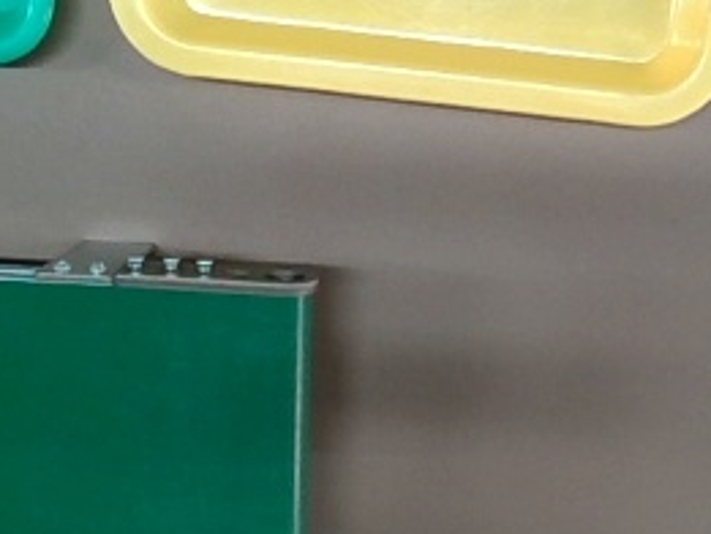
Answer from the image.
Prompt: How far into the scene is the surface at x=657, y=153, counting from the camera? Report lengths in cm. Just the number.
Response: 47.2

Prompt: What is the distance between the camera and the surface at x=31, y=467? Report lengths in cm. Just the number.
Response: 46.4

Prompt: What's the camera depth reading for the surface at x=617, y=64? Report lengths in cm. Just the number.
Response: 46.3

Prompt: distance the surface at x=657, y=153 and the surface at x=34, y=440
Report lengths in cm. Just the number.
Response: 30.2

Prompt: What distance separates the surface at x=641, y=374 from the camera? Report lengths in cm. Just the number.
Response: 49.8

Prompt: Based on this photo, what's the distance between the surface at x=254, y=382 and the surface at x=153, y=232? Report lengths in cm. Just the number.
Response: 10.2

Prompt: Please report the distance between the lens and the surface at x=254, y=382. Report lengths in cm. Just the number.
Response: 44.8

